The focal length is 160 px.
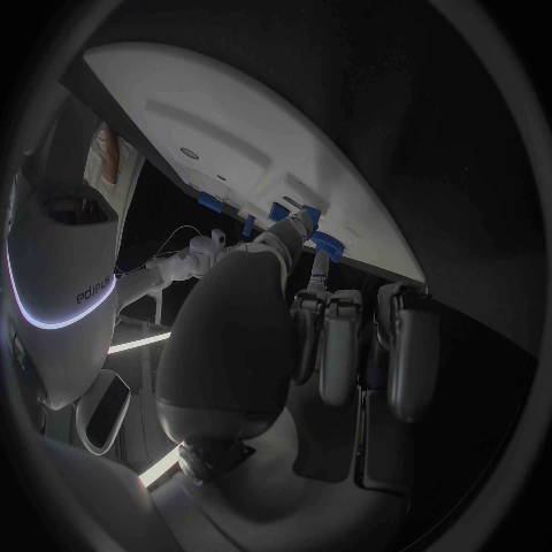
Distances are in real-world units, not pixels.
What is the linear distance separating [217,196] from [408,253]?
27.8 cm

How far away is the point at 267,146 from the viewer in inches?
3.85

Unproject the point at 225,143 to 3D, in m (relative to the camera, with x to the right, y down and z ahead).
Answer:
(-0.040, -0.081, 0.099)

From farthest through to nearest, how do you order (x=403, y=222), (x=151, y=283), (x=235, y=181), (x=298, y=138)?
(x=151, y=283)
(x=235, y=181)
(x=403, y=222)
(x=298, y=138)

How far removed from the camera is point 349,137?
6.6 centimetres

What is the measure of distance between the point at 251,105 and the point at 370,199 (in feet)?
0.304

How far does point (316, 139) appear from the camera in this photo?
73mm

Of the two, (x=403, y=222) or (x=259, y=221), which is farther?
(x=259, y=221)

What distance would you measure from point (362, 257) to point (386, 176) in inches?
7.16

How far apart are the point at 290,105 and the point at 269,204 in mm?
134

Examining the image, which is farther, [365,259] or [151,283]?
[151,283]

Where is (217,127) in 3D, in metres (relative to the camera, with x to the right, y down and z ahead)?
(-0.045, -0.089, 0.091)

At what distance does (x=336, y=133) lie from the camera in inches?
2.68

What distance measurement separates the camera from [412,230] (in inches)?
4.00

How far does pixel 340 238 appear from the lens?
0.216m

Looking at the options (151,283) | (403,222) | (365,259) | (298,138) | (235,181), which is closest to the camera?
(298,138)

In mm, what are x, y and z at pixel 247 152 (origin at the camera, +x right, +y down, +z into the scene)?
(-23, -77, 106)

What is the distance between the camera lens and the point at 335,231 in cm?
20.1

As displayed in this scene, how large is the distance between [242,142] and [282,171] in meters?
0.040

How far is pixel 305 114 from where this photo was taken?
6.6cm

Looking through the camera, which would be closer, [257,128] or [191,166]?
[257,128]

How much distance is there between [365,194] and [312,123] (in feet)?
0.176

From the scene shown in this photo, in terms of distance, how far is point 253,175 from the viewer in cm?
13.3
